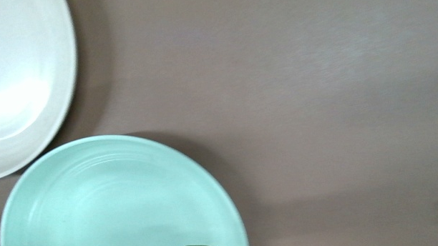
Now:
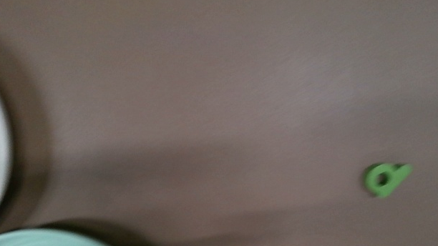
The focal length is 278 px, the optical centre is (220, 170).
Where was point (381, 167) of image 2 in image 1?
out of view
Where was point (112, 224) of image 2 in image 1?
[176, 137]
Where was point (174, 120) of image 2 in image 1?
[239, 20]
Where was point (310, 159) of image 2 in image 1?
[384, 56]
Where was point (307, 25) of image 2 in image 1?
out of view
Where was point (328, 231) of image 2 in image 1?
[402, 136]
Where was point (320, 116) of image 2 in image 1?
[398, 6]
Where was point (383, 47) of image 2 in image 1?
out of view
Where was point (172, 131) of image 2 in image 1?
[236, 32]
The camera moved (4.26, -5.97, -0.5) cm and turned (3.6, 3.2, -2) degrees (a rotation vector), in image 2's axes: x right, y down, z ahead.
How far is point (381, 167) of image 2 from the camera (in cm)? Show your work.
In image 1: out of view, so can't triangulate
Depth ≈ 21.9 cm
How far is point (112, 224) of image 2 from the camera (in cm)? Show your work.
In image 1: (176, 137)
Lens distortion: small
Without the rotation = (176, 137) rotated by (-3.6, -3.2, 2) degrees = (161, 153)
Disparity in y = 153 − 224 = -71 px
Pixels from centre = 153 − 170 = -17 px
Depth = (focal length × move down − pixels from centre × move ahead) / disparity = (278 × (-5.97) − (-17) × (-0.5)) / (-71) = (-1659.66 − 8.5) / (-71) = -1668.16 / (-71) = 23.5 cm
